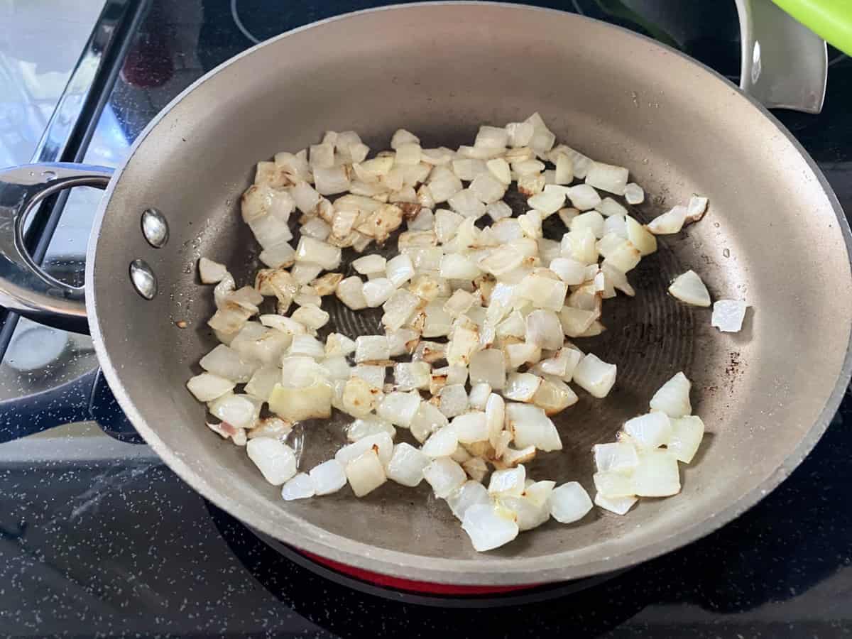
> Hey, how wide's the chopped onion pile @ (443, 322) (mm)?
196 mm.
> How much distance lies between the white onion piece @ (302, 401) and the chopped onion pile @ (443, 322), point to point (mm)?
67 mm.
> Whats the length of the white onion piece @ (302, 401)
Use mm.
23 mm.
